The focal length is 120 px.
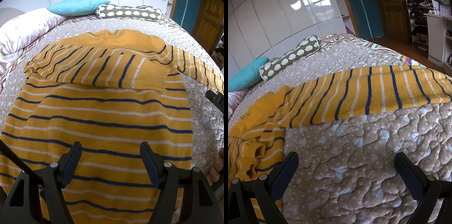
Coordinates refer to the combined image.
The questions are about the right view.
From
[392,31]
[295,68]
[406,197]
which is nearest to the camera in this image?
[406,197]

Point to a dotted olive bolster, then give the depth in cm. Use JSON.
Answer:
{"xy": [290, 59], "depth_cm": 57.0}

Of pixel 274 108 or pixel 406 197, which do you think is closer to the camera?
pixel 406 197

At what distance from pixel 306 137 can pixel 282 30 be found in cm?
209.4

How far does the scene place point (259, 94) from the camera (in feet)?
1.485

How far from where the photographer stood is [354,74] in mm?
226

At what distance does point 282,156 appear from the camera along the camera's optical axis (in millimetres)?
145

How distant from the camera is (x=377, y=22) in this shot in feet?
7.310

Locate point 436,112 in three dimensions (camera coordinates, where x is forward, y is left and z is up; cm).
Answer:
(11.4, -12.7, 0.1)

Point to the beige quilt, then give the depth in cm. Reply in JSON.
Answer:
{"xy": [367, 158], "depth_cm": 11.3}

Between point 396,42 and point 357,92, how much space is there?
250.9 centimetres

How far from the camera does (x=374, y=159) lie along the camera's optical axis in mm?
110

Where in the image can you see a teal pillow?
(245, 75)

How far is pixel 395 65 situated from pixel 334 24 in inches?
77.58

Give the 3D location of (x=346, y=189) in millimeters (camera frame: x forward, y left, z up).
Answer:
(97, -6, -77)

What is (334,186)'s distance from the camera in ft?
0.336

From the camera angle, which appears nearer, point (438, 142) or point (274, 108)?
point (438, 142)

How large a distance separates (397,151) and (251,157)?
0.212m

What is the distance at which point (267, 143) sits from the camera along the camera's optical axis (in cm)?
17.2

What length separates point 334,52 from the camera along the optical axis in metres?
0.444
